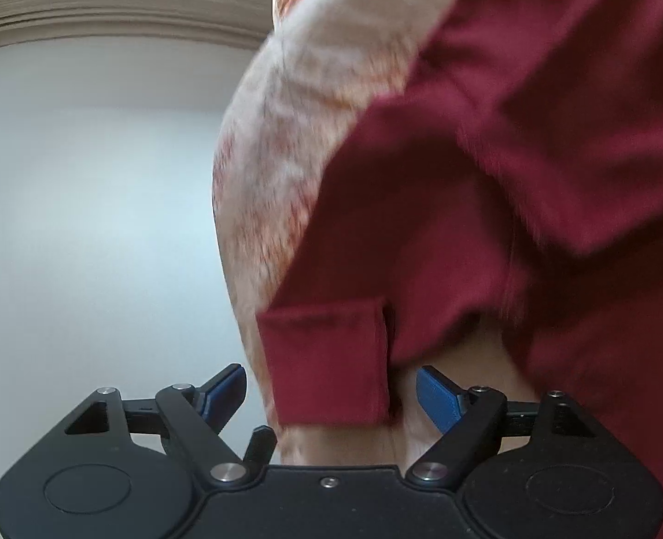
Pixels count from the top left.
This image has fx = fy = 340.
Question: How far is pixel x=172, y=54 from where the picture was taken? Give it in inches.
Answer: about 63.2in

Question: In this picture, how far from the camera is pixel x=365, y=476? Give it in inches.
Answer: about 2.1in

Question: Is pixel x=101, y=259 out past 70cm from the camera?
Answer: yes

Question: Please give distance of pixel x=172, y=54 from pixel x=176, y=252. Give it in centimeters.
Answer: about 137.2cm

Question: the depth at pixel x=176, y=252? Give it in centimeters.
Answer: about 120.2cm

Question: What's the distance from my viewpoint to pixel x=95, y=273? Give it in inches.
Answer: about 40.1in

